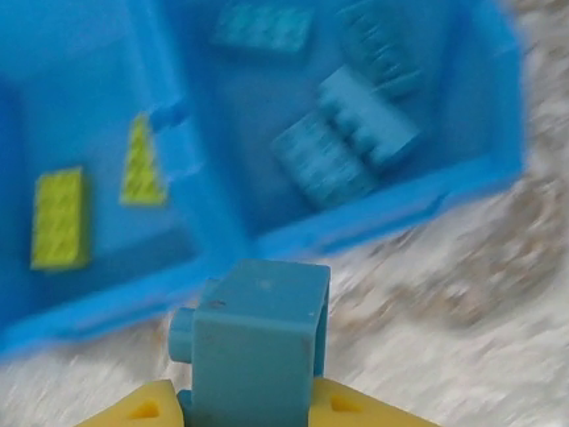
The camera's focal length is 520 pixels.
Q1. Would a 2 centimeters gap between the fingers be too small for the light blue brick at (373, 127)? Reply YES or NO.
A1. YES

Q2. Does the light blue brick at (373, 127) need moving right or left to be centred horizontally in the frame?
A2. left

